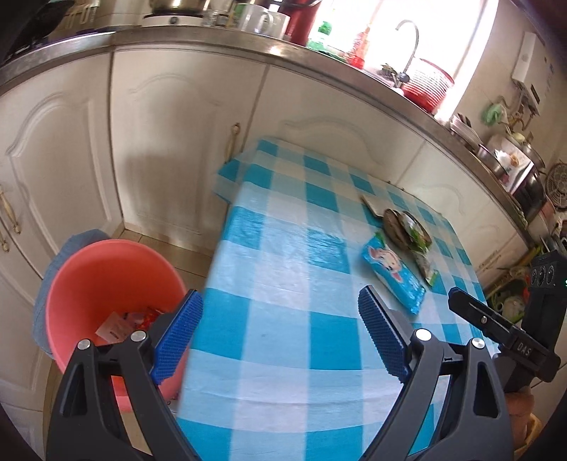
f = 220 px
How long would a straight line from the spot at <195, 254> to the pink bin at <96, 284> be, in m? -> 0.593
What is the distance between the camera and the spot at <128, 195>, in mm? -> 611
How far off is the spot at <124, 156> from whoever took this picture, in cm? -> 50.1
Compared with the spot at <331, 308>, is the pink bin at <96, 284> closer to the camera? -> no
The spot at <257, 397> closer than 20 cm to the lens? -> yes
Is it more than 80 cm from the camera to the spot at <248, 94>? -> no
